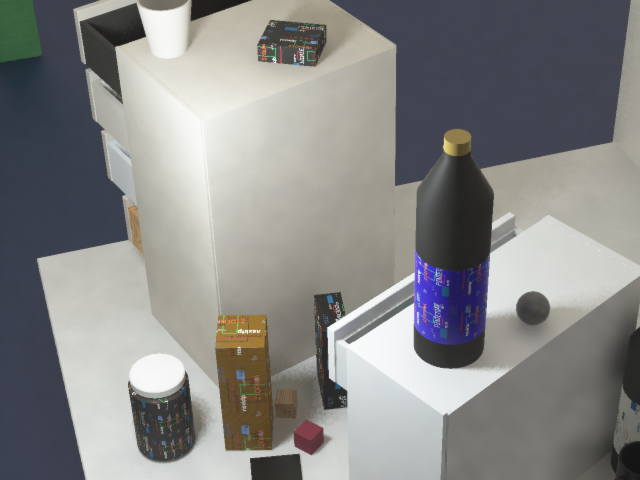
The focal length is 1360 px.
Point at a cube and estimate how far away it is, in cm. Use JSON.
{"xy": [286, 403], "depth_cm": 204.1}
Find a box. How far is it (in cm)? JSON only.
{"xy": [244, 382], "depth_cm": 192.2}
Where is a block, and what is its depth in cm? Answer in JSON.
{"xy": [308, 437], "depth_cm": 198.4}
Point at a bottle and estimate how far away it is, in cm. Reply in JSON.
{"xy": [452, 257], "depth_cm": 155.1}
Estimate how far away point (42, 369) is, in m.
3.191
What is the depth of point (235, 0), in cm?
219.3
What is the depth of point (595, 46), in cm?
428.5
